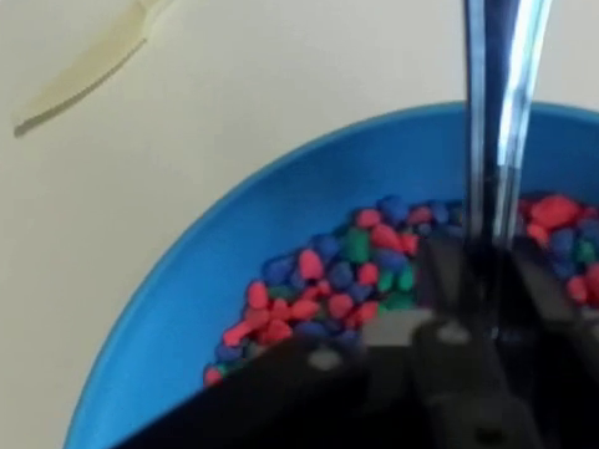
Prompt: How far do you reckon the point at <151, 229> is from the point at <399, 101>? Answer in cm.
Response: 9.3 centimetres

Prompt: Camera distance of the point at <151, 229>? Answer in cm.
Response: 30.5 centimetres

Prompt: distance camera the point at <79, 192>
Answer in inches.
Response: 12.8 inches

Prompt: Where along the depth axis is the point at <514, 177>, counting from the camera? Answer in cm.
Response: 14.6 centimetres

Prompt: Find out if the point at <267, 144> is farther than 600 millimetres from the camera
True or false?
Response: false

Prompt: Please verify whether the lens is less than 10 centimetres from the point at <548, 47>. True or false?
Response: false

